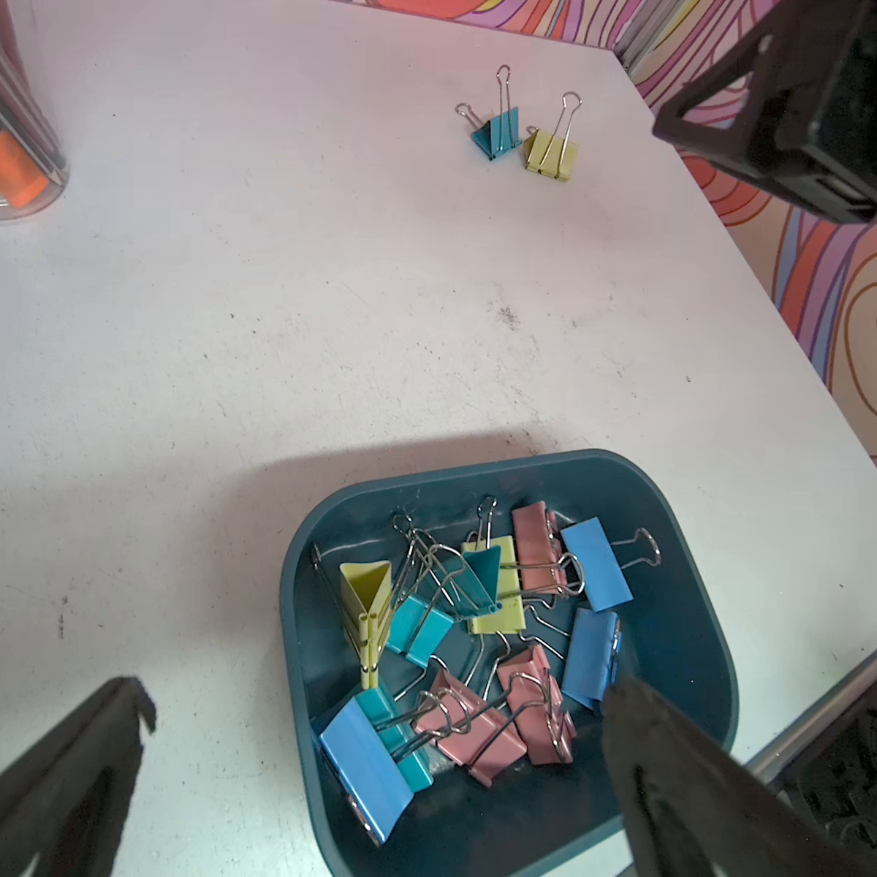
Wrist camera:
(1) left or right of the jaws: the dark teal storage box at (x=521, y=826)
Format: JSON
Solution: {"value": "right"}
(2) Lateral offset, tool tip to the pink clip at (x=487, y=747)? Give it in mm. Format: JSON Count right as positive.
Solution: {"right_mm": 62}
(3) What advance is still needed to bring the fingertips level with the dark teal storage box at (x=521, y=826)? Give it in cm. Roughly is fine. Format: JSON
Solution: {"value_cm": 6}
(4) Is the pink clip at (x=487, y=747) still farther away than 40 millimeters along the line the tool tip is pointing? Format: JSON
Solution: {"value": true}
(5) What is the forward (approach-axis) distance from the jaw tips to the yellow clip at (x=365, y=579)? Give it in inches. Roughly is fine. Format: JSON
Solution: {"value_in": 5}
